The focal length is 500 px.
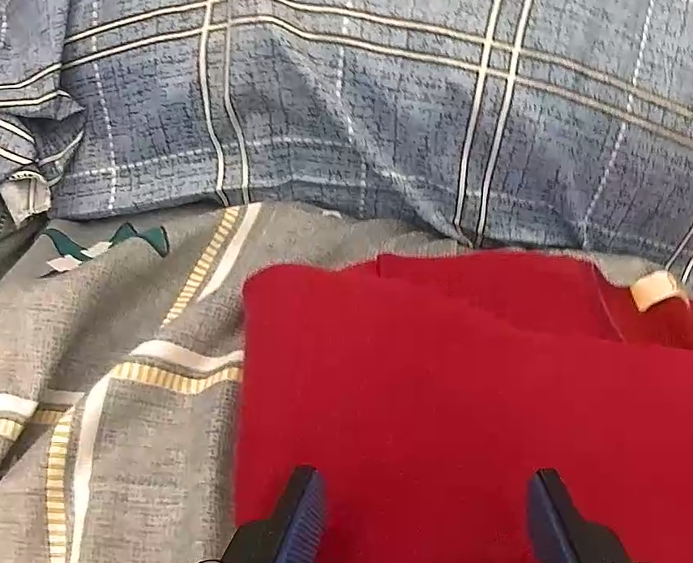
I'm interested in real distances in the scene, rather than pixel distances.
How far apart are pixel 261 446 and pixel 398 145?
6.97 inches

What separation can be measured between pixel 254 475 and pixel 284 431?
0.65 inches

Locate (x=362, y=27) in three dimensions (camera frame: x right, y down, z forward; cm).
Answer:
(0.4, -12.9, 22.9)

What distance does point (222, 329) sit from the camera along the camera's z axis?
0.658ft

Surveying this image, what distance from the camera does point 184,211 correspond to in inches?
11.17

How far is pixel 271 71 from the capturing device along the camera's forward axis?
0.776ft

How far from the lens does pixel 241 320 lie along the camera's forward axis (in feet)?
0.678

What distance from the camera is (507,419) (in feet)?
0.476

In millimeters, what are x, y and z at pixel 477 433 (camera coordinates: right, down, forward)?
(39, 45, 141)

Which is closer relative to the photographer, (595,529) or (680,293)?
(595,529)

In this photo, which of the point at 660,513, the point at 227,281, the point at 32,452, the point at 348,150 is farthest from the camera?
the point at 348,150

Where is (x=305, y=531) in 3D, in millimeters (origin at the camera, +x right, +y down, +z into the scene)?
(-10, 51, 93)

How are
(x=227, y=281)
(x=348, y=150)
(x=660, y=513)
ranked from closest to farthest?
(x=660, y=513) < (x=227, y=281) < (x=348, y=150)

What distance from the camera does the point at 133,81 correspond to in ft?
0.821

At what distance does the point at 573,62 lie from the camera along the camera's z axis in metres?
0.221

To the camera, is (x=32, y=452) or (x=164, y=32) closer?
(x=32, y=452)

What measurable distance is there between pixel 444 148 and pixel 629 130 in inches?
4.00

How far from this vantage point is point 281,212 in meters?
0.267

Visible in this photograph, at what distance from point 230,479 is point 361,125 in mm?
184

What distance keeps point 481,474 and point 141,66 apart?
26.0 cm

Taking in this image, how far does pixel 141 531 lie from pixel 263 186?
0.626 feet

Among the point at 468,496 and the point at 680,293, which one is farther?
the point at 680,293

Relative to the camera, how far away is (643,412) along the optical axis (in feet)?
0.495
